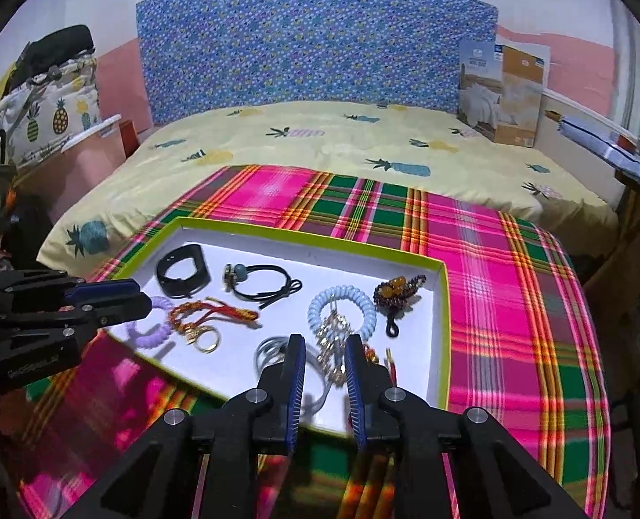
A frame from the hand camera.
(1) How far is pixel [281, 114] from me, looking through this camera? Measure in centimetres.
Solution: It's 108.1 centimetres away.
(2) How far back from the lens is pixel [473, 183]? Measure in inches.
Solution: The camera is 23.4 inches from pixel [473, 183].
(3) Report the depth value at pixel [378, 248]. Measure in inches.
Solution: Estimated at 8.9 inches.
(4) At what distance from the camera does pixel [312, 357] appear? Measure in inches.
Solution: Pixel [312, 357] sits about 7.2 inches away.
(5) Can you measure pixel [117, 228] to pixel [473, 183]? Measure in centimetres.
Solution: Around 87.0 centimetres, point to point.
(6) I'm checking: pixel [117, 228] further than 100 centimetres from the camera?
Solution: no
